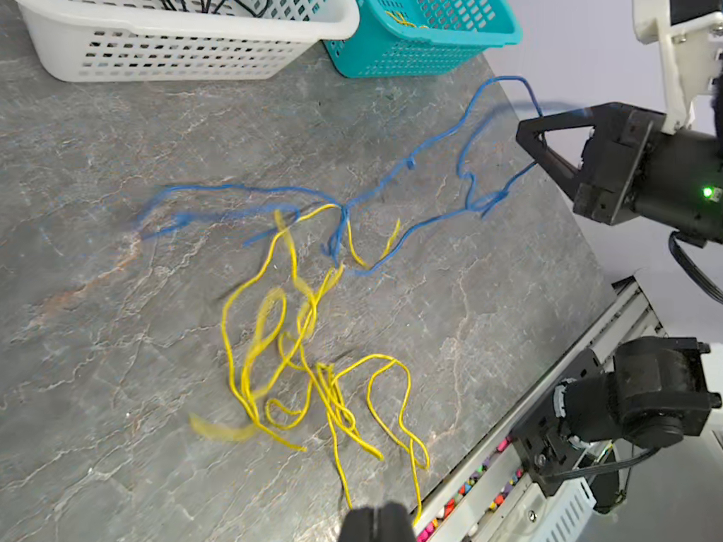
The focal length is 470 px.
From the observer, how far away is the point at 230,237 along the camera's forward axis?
386 mm

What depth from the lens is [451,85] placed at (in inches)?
25.91

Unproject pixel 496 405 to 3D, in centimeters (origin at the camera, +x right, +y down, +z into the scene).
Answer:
(13.7, 12.7, 48.4)

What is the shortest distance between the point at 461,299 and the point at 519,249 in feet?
0.47

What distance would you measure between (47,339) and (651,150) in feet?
1.27

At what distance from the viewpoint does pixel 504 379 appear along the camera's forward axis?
50.4cm

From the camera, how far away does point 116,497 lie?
0.28 meters

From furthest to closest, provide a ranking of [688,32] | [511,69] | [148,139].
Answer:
[511,69]
[148,139]
[688,32]

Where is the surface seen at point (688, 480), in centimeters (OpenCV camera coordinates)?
(43.3, 25.9, 62.9)

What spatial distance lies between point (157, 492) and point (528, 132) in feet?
1.14

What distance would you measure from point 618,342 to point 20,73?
71.7 cm

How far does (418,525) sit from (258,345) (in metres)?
0.19

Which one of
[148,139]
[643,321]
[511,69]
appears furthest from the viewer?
[511,69]

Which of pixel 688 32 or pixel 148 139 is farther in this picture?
pixel 148 139

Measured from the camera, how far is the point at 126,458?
295 millimetres

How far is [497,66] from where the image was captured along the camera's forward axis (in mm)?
763

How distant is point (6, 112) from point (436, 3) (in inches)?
20.74

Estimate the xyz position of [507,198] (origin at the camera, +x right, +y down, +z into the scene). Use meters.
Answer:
(0.195, -0.091, 0.632)

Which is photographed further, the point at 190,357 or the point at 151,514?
the point at 190,357

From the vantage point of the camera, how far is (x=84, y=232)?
1.075 ft

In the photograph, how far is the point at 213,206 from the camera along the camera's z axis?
38.8 centimetres

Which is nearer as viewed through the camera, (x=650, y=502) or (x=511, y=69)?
(x=650, y=502)

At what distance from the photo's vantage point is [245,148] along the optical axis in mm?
426
